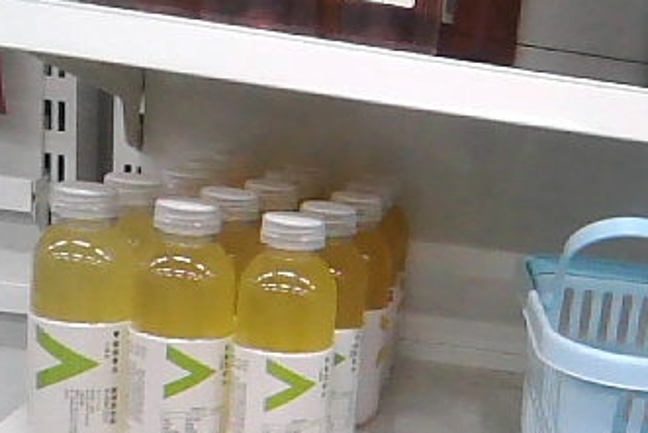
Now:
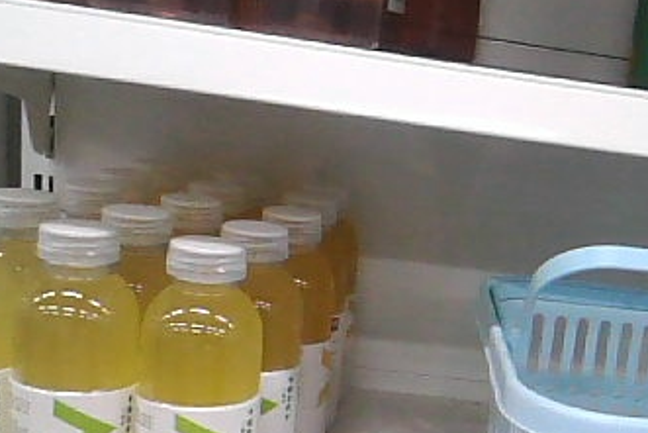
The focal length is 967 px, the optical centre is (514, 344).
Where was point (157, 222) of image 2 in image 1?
[247, 201]
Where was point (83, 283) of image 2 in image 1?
[191, 249]
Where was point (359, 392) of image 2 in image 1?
[408, 361]
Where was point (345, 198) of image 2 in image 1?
[397, 188]
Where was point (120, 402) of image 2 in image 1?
[219, 350]
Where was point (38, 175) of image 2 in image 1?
[128, 165]
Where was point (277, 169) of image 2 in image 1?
[337, 161]
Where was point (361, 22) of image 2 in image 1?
[422, 32]
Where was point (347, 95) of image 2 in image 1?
[414, 92]
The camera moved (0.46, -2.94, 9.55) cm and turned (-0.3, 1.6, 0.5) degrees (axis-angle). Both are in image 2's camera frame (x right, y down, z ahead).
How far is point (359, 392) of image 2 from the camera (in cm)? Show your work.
Match in image 1: (408, 361)
Lens distortion: small
Corrected for the turn = (408, 361) rotated by (0.3, -1.6, -0.5) degrees = (381, 357)
Parallax in y = 357 - 392 = -35 px
Pixels from centre = 357 - 344 = 13 px
Depth = (focal length * move down - pixels from centre * move ahead) / parallax = (967 * (-2.94) - 13 * 9.55) / (-35) = (-2842.98 - 124.15) / (-35) = -2967.13 / (-35) = 84.8 cm
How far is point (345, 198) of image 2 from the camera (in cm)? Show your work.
Match in image 1: (397, 188)
Lens distortion: small
Corrected for the turn = (397, 188) rotated by (0.3, -1.6, -0.5) degrees = (368, 183)
Parallax in x = 368 - 345 = 23 px
Pixels from centre = 368 - 514 = -146 px
Depth = (focal length * move right - pixels from centre * move ahead) / parallax = (967 * 0.46 - (-146) * 9.55) / 23 = (444.82 - (-1394.3)) / 23 = 1839.12 / 23 = 80.0 cm
